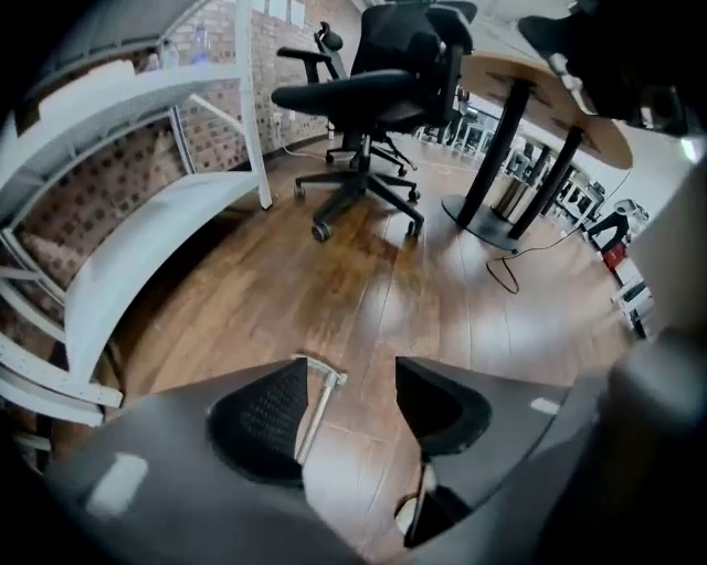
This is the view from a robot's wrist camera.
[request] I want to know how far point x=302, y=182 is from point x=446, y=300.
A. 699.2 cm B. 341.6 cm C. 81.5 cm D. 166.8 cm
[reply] C
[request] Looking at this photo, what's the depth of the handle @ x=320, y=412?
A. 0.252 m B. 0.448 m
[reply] A
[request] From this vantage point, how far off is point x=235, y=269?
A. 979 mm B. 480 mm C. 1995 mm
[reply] B
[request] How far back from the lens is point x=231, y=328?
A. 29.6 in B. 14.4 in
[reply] B
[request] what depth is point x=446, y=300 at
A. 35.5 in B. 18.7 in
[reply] B
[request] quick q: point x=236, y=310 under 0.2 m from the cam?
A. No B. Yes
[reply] A
